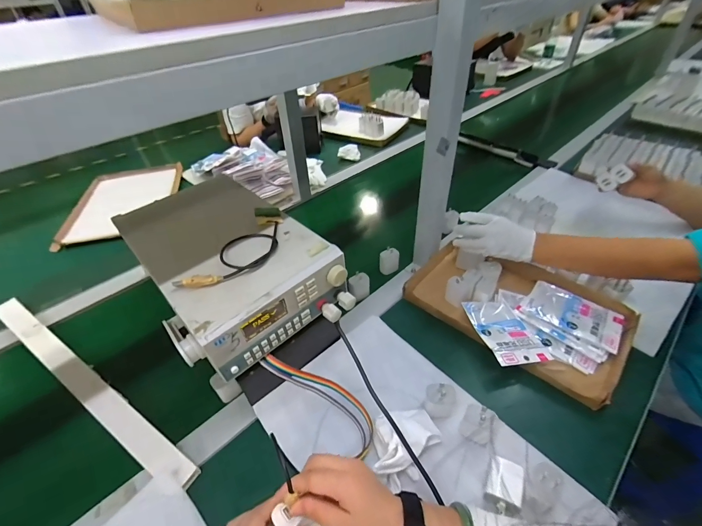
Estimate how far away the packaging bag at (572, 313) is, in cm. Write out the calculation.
Edge pixels: (526, 296), (621, 338)
Physical size ~ 18.7 cm
Size in the image = sqrt((621 - 526)**2 + (338 - 296)**2) = 104 px
Focal length ~ 330 px
Depth = focal length * physical size / size in the image = 330 * 18.7 / 104 = 59.3 cm
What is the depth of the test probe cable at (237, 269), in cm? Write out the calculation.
Edge pixels: (186, 288), (278, 208)
Physical size ~ 17.5 cm
Size in the image = sqrt((278 - 186)**2 + (288 - 208)**2) = 122 px
Depth = focal length * physical size / size in the image = 330 * 17.5 / 122 = 47.3 cm
